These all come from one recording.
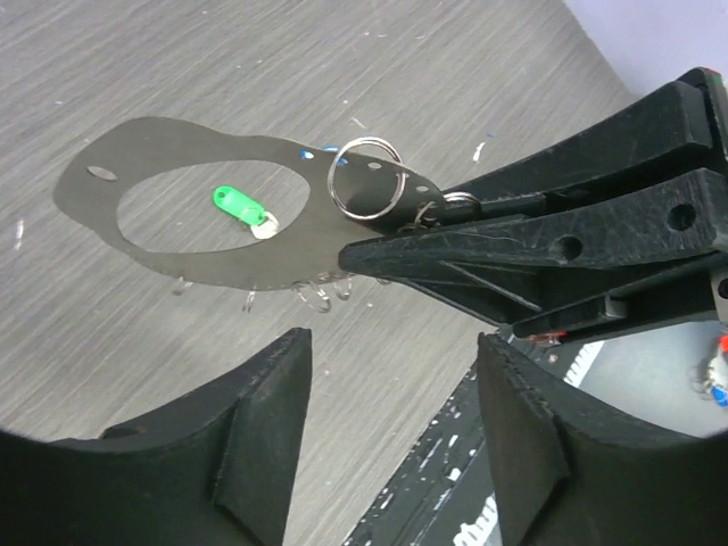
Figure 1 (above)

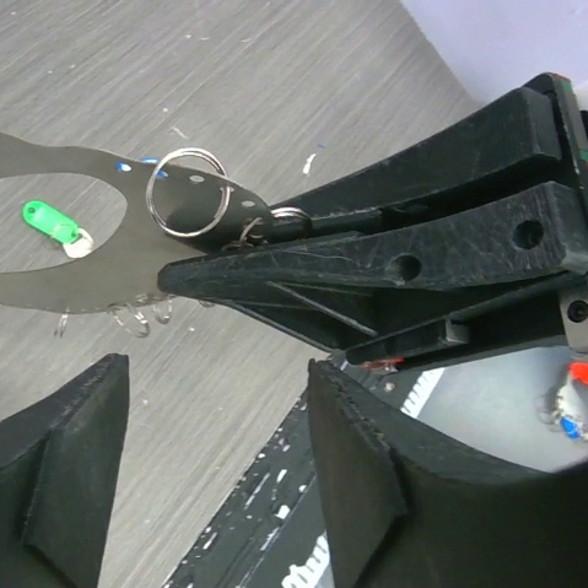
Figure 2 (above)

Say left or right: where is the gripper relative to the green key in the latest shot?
right
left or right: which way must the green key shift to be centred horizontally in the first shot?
right
